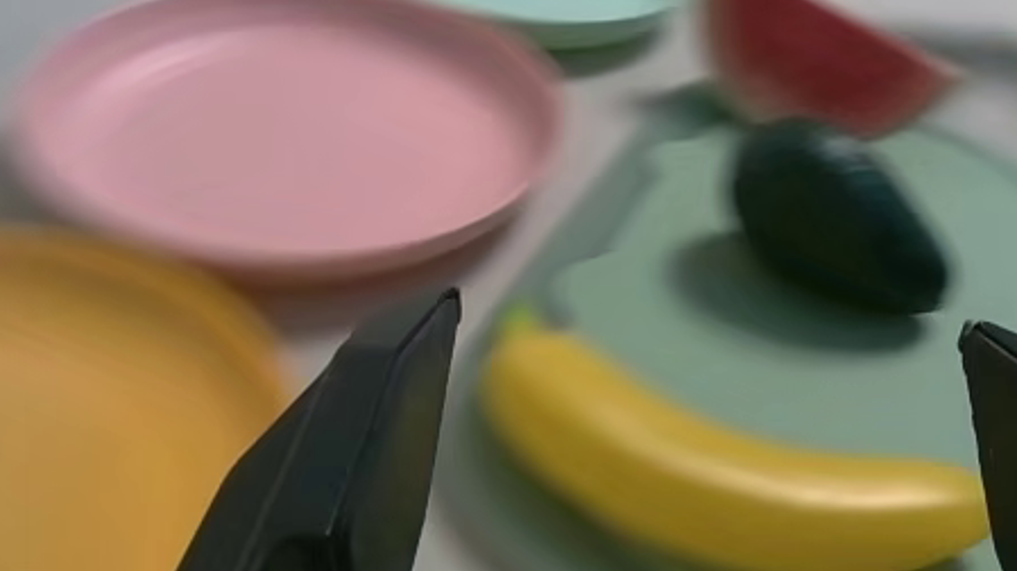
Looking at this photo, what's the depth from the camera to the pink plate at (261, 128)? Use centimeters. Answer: Close to 35.1 centimeters.
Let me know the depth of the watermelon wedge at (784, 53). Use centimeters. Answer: I'd estimate 40.6 centimeters.
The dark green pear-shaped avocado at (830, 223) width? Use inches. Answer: Roughly 2.0 inches.
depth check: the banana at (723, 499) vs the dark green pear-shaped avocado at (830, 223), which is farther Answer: The dark green pear-shaped avocado lies farther out.
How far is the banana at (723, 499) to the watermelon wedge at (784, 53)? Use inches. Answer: Looks like 9.8 inches.
